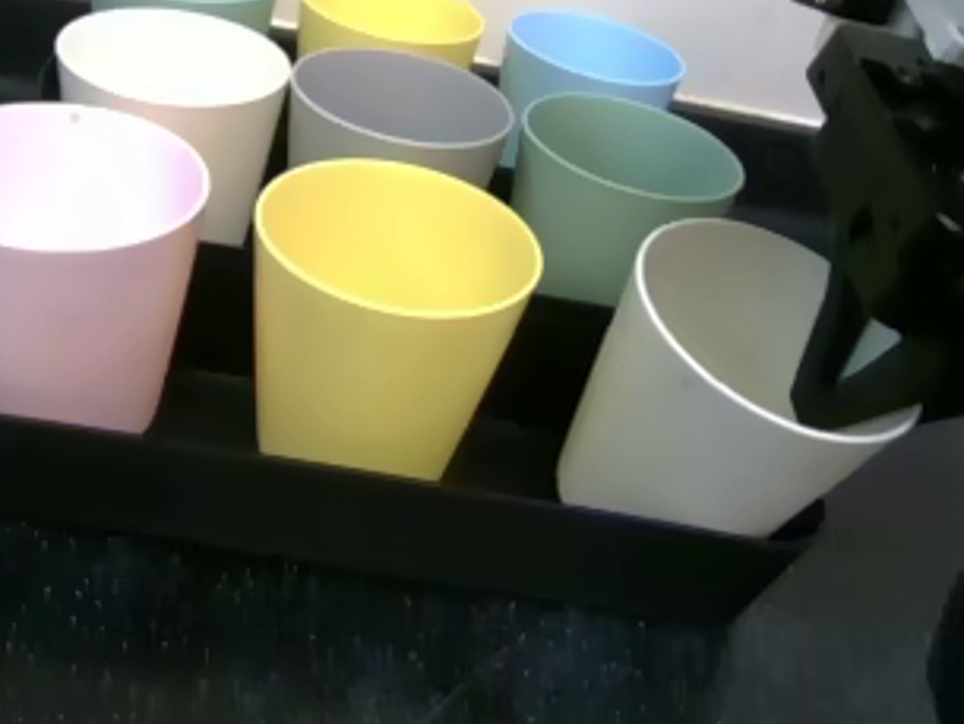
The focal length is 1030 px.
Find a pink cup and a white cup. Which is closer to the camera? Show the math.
Pink cup: pixel (55, 191), depth ≈ 29.6 cm
White cup: pixel (687, 444), depth ≈ 25.4 cm
Depths: 25.4 < 29.6
Closer: white cup
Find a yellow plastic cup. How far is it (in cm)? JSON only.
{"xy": [399, 257], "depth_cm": 31.1}
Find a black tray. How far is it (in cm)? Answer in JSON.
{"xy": [475, 529], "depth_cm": 27.6}
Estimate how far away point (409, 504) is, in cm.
27.0
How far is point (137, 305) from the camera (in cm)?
26.1
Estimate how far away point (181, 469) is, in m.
0.26
